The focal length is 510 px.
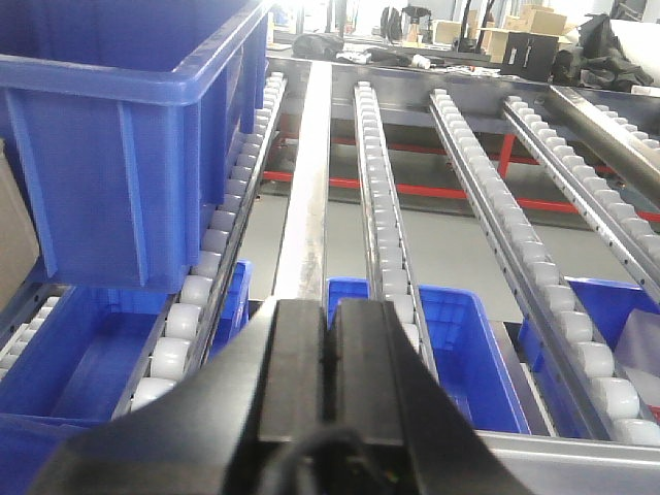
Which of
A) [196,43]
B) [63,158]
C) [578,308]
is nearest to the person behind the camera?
[63,158]

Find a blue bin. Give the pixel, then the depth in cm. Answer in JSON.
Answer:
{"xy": [124, 155], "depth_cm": 32.1}

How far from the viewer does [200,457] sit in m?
0.061

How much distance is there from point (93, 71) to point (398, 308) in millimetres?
296

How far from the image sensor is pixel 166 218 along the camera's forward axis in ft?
1.172

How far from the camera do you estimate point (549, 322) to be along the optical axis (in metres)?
0.451

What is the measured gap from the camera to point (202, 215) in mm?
469

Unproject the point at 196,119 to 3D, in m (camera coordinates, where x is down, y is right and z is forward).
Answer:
(-0.071, -0.085, 0.348)

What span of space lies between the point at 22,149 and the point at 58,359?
732mm

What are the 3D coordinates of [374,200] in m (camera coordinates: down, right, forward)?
(-0.026, 0.068, 0.617)

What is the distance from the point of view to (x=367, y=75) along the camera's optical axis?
1.012 metres

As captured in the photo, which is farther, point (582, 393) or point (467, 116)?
point (467, 116)

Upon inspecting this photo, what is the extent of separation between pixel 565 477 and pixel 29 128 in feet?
1.257

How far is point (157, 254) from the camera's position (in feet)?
1.225

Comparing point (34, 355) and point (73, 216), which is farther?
point (34, 355)

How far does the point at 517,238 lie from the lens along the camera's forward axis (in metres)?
0.551

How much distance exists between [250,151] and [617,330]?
2.938ft

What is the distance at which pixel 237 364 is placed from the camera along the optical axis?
0.288 feet
